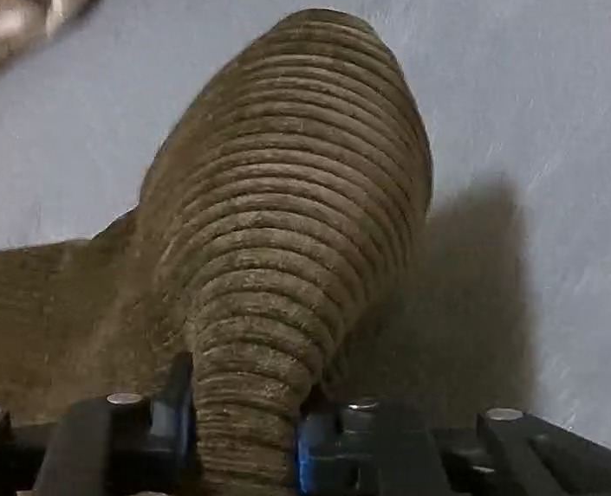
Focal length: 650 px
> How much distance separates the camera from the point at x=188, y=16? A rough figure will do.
Close to 62 cm.
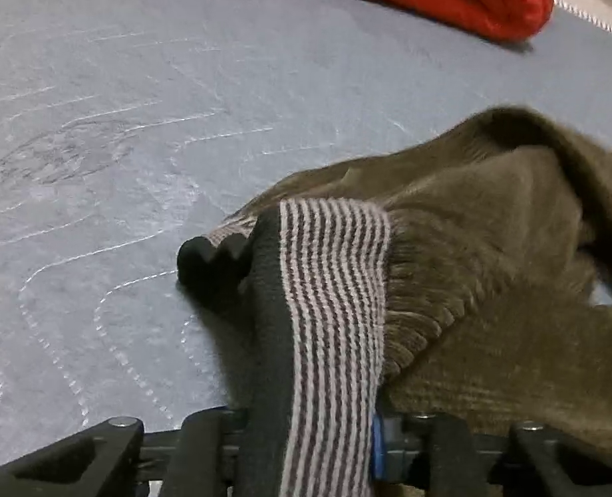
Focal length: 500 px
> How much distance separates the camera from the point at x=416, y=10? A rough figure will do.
Close to 76 cm.
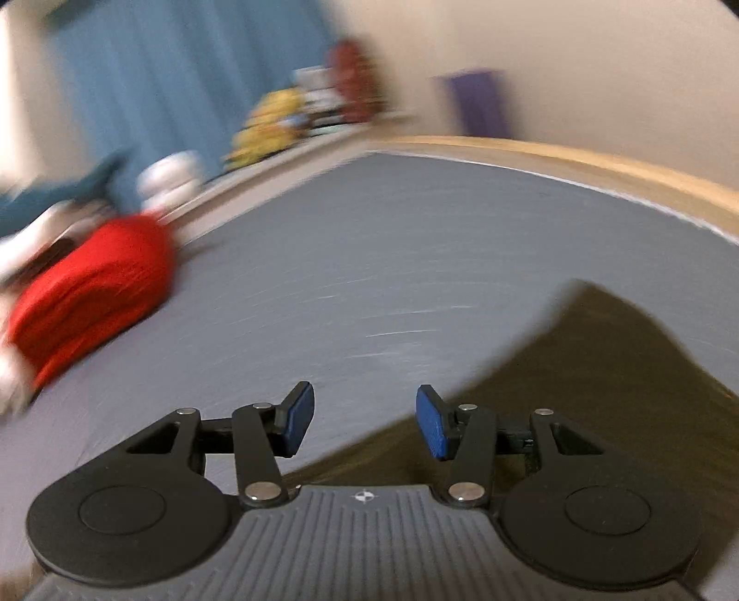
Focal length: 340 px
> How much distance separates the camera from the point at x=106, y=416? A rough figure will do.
Close to 47 cm.
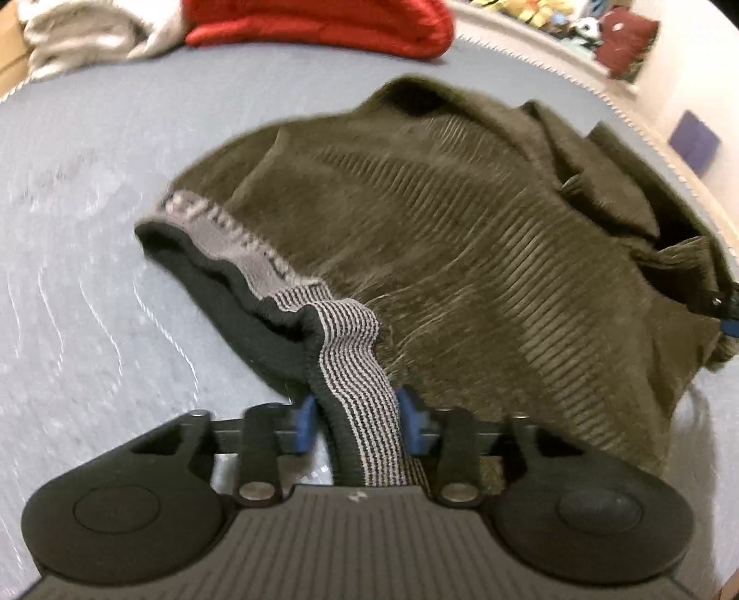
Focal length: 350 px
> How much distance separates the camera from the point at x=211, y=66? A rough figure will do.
Close to 46 cm.
